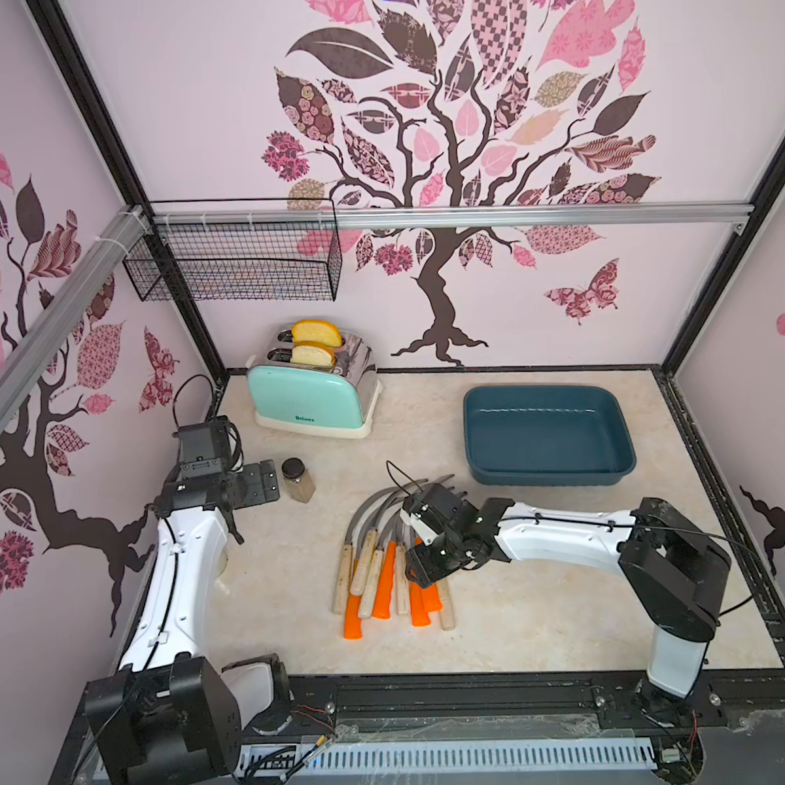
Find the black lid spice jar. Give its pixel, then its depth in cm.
(301, 488), 95.7 cm
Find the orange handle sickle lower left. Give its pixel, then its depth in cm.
(353, 618), 83.1 cm
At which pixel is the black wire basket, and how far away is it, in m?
(174, 263), 0.994 m
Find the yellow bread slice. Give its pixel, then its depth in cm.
(318, 331), 102.7 cm
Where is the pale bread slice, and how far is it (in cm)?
(304, 354), 99.6 cm
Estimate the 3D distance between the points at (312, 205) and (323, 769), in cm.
97.5
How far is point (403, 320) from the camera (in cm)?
118.8
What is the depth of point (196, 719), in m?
0.40
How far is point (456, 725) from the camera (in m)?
0.74
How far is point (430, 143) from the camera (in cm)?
85.8
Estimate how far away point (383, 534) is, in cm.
94.6
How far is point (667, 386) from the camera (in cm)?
125.3
